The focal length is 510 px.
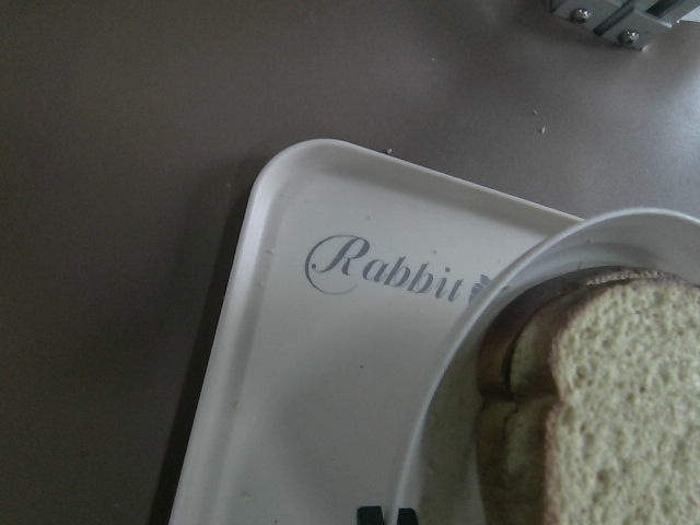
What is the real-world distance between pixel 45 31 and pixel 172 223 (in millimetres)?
92

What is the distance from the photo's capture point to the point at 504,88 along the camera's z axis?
272mm

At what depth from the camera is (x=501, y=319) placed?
0.537ft

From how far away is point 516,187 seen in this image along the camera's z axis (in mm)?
265

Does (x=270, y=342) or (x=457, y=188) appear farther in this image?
(x=457, y=188)

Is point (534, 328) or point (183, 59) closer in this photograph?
point (534, 328)

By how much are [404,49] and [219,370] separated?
0.584ft

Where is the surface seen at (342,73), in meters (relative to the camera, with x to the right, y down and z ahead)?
(-0.004, -0.091, 0.243)

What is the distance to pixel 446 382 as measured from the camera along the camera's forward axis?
0.17m

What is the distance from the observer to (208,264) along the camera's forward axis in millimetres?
210

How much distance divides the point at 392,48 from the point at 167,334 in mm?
172

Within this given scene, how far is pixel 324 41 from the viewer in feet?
0.80

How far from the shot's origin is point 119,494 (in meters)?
0.19

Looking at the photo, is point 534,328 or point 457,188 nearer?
point 534,328

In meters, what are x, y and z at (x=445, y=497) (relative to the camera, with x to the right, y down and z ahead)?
(0.031, 0.076, 0.166)

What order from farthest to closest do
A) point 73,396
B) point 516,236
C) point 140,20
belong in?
point 516,236
point 140,20
point 73,396

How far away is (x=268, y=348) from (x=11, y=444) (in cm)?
9.7

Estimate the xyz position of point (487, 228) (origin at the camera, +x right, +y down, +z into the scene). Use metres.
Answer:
(0.068, -0.019, 0.253)

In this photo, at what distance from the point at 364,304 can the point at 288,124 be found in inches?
3.48

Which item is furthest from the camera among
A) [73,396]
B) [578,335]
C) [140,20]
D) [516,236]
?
[516,236]

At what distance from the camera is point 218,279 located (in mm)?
210

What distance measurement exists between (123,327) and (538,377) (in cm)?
15.2

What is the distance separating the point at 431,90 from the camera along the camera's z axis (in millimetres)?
257
